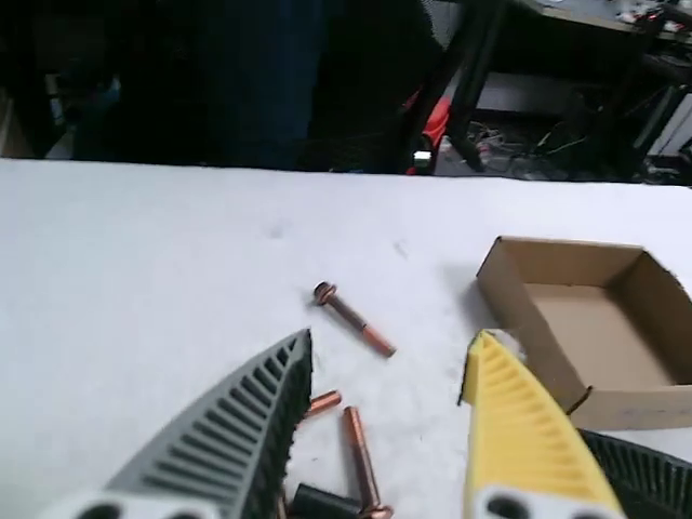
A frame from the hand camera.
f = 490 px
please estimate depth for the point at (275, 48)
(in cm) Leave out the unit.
46.5
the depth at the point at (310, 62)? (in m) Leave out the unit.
0.506
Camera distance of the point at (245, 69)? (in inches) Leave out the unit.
18.4
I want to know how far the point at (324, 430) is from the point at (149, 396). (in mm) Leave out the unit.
105
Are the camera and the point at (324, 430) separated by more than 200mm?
Yep
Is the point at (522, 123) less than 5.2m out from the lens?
Yep
